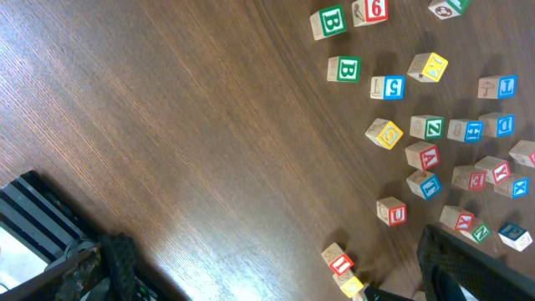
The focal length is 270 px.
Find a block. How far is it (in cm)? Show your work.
Position in the image: (383, 133)
Edge pixels: (373, 124), (395, 142)
Apparent span = sqrt((395 - 373)^2 + (142 - 124)^2) = 28 px
Actual span: about 4.0 cm
Depth = focal length * actual span / apparent span = 270 * 4.0 / 28 = 38.6 cm
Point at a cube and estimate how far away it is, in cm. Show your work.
Position in the image: (430, 63)
Edge pixels: (413, 60), (442, 74)
Apparent span = sqrt((442 - 413)^2 + (74 - 60)^2) = 32 px
Actual span: about 4.3 cm
Depth = focal length * actual span / apparent span = 270 * 4.3 / 32 = 36.3 cm
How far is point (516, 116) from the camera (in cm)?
44.8
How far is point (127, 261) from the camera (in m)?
0.09
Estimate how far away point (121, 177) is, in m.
0.34
